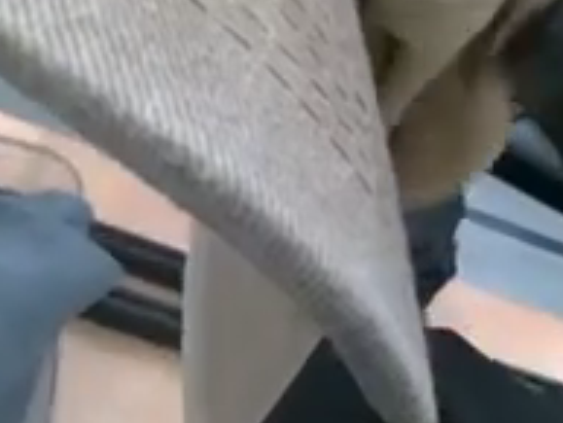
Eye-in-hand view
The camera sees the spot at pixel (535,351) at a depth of 74.0 cm.
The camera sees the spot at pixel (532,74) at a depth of 18.7 cm.
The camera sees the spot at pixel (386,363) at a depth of 8.1 cm.
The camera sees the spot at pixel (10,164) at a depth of 66.7 cm.
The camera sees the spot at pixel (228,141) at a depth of 7.7 cm.
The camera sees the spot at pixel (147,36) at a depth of 7.6 cm.
